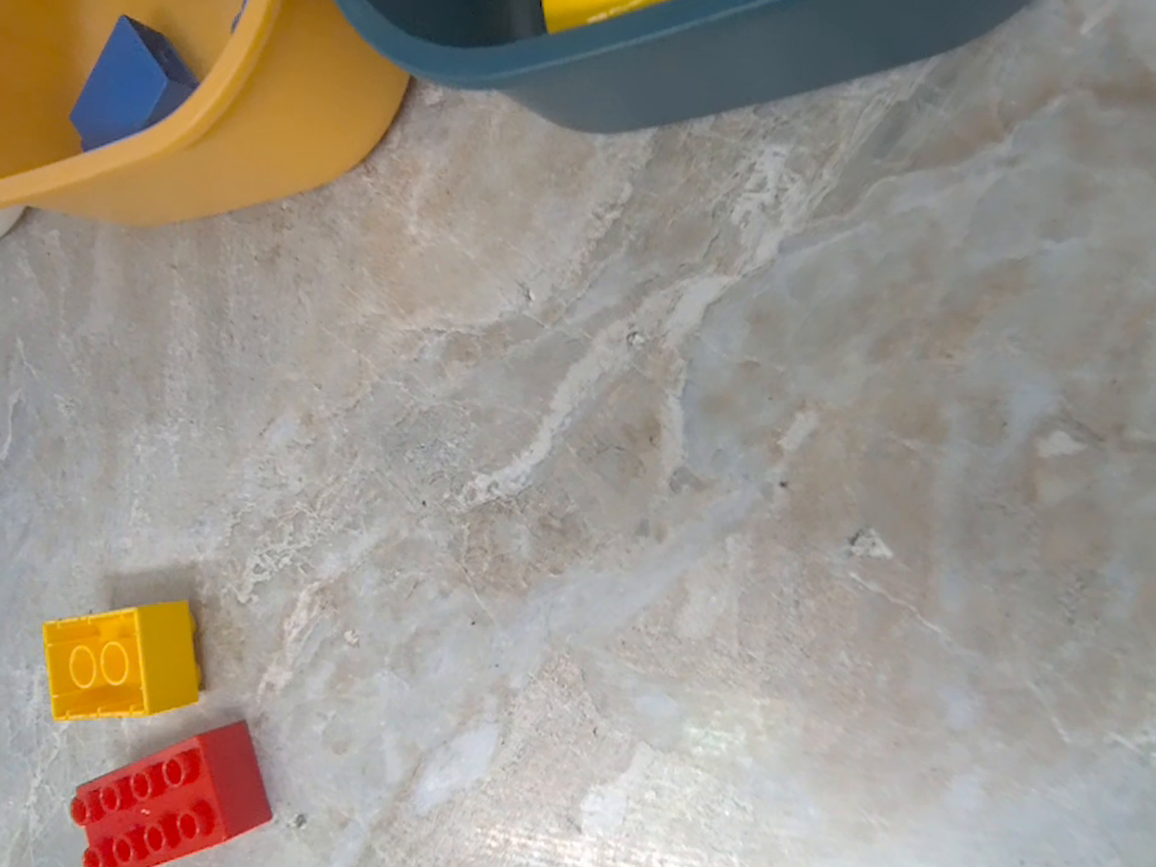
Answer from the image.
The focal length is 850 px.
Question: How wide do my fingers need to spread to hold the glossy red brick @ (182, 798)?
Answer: It measures about 32 mm.

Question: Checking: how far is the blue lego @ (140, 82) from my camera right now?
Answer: Its depth is about 264 mm.

